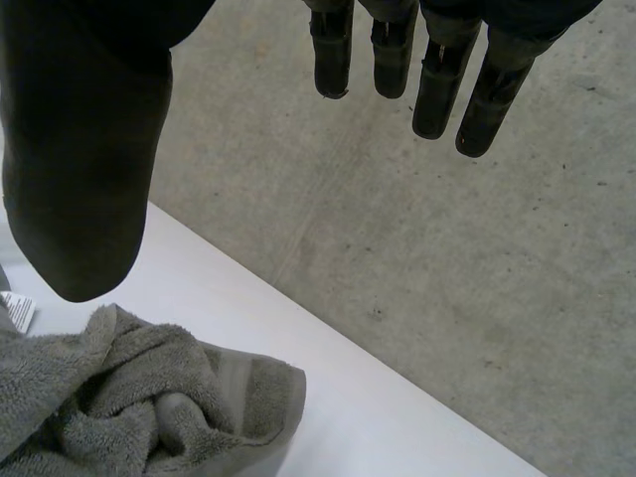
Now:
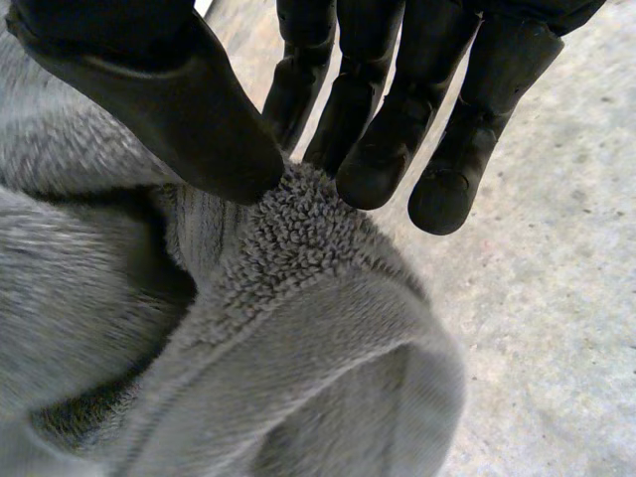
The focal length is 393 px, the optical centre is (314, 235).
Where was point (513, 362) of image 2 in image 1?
[433, 275]
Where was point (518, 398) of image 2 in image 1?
[438, 300]
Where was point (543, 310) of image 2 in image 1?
[450, 236]
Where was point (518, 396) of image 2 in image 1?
[438, 298]
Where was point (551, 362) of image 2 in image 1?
[457, 271]
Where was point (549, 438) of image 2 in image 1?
[459, 322]
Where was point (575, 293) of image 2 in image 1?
[470, 222]
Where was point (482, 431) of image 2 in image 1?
[416, 326]
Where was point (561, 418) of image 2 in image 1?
[466, 308]
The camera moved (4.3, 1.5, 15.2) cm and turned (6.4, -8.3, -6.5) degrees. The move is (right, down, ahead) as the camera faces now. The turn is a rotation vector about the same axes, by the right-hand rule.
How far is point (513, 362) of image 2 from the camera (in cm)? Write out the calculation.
Match in image 1: (433, 275)
Lens distortion: small
Without the rotation = (433, 275) rotated by (-6.4, 8.3, 6.5) degrees = (493, 341)
Disparity in y = 341 - 362 = -21 px
Pixels from centre = 341 - 235 = 106 px
Depth = (focal length · move down - pixels from centre · move ahead) / disparity = (393 · 1.5 - 106 · 15.2) / (-21) = (589.5 - 1611.2) / (-21) = -1021.7 / (-21) = 48.7 cm
